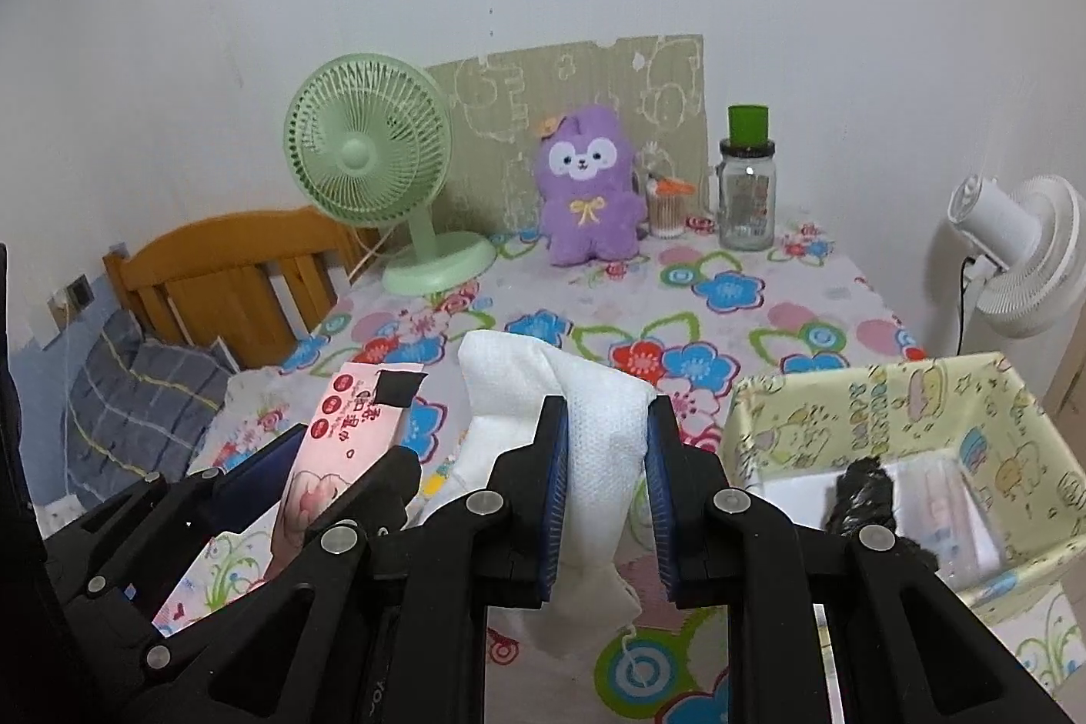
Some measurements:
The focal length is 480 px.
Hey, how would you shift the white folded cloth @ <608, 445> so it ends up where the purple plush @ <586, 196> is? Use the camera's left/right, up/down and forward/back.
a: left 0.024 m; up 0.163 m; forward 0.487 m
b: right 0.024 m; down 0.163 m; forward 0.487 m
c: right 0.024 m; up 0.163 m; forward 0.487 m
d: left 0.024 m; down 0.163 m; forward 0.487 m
a
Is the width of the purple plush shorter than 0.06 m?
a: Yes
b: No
b
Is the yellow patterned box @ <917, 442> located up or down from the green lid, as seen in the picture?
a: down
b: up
a
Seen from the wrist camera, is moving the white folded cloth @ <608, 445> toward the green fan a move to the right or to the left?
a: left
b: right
a
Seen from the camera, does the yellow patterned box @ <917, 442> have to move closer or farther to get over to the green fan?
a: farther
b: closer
a
